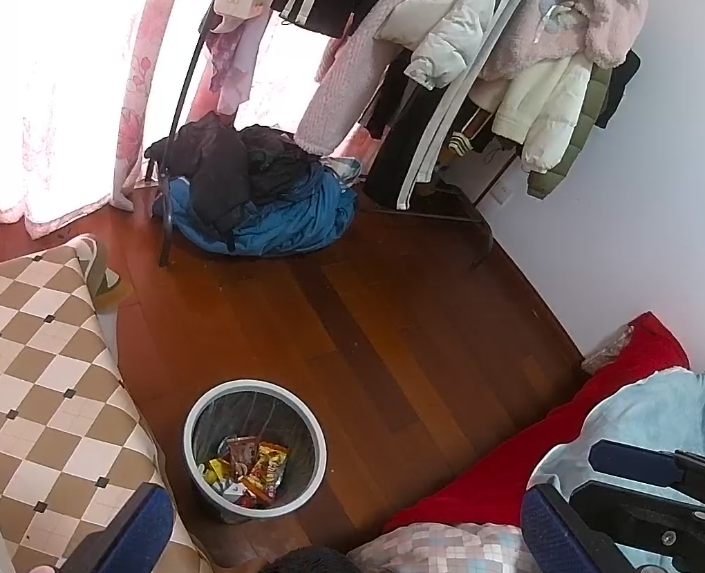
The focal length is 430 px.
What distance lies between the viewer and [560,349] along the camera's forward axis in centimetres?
179.9

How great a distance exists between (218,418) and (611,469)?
27.21 inches

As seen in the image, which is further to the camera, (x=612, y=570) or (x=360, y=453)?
(x=360, y=453)

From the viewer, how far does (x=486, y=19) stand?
816 mm

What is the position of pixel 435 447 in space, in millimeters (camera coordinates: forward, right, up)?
(1148, 243, -460)

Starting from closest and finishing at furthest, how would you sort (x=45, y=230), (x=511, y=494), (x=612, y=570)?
(x=612, y=570)
(x=511, y=494)
(x=45, y=230)

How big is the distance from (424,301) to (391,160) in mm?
553

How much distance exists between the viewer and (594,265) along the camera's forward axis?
5.382 feet

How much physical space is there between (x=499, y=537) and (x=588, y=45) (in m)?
1.296

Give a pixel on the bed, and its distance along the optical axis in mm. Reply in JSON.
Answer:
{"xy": [651, 412], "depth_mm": 702}

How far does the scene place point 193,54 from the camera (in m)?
0.912

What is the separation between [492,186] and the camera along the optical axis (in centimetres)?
192.0

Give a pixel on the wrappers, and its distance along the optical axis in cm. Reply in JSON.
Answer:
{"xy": [258, 466], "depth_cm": 76.6}

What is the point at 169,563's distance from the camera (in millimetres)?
347

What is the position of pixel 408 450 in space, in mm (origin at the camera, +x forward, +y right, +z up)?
(1105, 157, -450)

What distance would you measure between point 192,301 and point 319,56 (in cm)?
95.7

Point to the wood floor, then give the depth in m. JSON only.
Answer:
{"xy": [374, 321], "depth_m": 1.379}

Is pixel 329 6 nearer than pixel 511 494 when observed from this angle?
No

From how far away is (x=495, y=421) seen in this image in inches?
52.17

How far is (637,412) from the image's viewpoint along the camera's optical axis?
0.671 m
